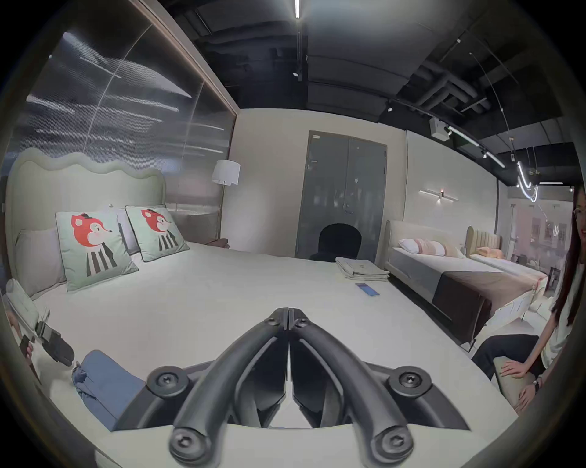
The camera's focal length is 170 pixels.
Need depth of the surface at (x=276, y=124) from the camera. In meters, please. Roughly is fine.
2.67 m, roughly.

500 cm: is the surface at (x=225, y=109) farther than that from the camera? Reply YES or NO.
NO

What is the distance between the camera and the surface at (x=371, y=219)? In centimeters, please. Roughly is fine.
280 cm.

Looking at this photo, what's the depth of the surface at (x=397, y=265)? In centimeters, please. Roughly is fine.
That's 229 cm.

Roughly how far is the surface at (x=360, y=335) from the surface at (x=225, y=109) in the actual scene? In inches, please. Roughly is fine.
It comes to 130 in.

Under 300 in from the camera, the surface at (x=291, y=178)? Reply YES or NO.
YES

